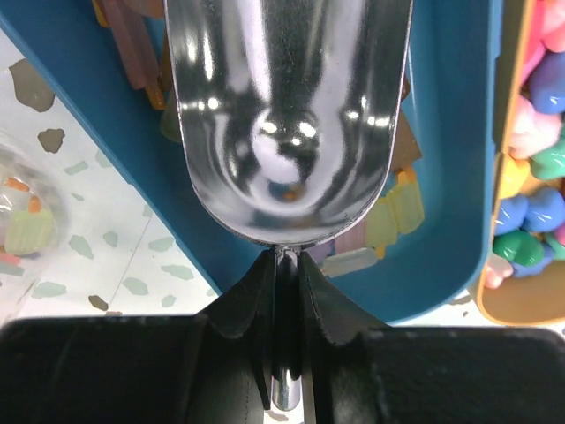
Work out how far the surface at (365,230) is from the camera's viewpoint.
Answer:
16.6 centimetres
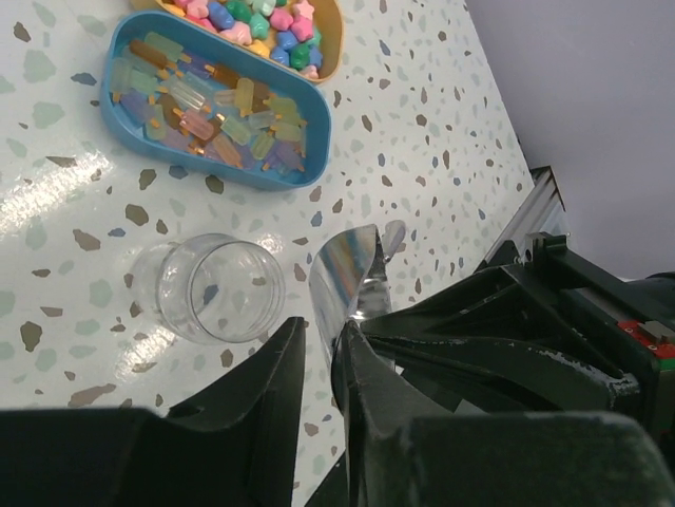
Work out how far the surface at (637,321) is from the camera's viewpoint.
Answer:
13.8 centimetres
